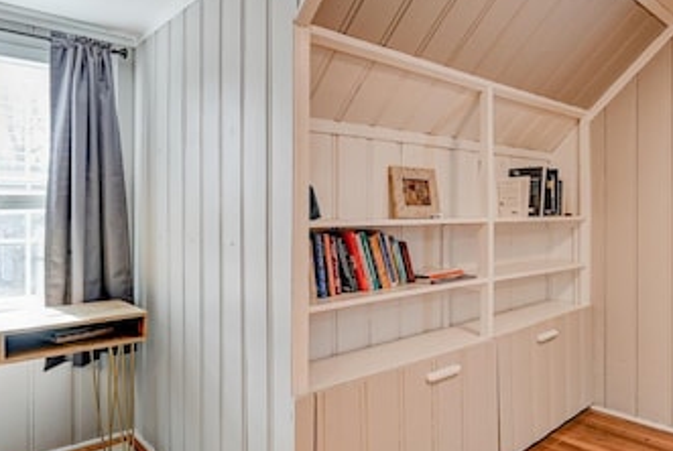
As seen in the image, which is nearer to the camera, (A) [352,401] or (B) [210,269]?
(A) [352,401]

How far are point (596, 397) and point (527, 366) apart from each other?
877 mm

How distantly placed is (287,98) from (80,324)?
136cm

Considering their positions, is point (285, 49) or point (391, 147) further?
point (391, 147)

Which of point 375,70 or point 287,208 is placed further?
point 375,70

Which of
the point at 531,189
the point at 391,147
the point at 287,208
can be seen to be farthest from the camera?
the point at 531,189

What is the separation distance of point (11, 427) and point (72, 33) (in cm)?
195

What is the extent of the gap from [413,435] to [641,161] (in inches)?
80.0

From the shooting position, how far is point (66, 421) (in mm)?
2851

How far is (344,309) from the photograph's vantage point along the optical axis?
7.16 feet

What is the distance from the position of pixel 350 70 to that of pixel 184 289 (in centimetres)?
125

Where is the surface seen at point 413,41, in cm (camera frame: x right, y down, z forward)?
(32, -72, 201)

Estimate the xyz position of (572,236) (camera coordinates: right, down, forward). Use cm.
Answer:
(150, 7, 310)

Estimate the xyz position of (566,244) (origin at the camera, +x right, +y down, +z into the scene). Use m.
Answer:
(1.48, 0.12, 3.13)

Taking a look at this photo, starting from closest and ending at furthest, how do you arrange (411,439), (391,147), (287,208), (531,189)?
(287,208)
(411,439)
(391,147)
(531,189)

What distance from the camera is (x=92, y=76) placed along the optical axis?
279 cm

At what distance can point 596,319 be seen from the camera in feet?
9.95

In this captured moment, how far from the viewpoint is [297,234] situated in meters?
1.68

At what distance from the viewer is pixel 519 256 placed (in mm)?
2992

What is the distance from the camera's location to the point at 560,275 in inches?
124

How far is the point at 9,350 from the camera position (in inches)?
87.1

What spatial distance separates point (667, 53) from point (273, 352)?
2.60m

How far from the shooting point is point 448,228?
8.35 feet
